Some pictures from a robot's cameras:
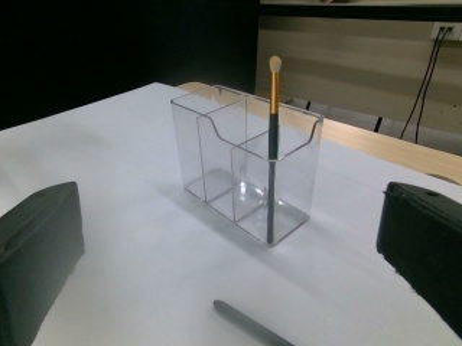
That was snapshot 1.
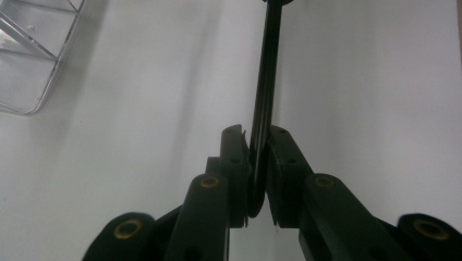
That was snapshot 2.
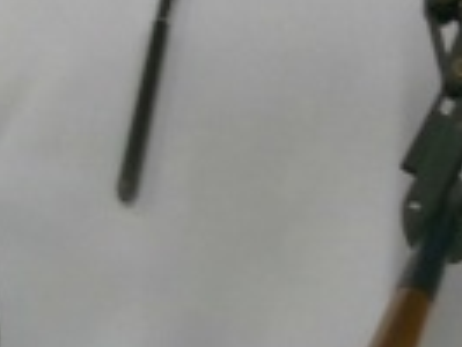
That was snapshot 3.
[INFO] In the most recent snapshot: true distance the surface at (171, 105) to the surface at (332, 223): 3 inches
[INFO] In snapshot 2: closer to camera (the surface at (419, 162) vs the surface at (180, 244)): The surface at (180, 244)
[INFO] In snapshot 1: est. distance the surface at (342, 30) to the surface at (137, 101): 46 inches
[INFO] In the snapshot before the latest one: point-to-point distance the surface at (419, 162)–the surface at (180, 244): 7 inches
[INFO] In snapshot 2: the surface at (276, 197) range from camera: 3 inches
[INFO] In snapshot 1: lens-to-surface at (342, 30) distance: 55 inches
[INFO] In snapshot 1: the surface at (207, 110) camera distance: 13 inches
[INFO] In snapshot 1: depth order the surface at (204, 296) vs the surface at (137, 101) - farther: The surface at (137, 101)
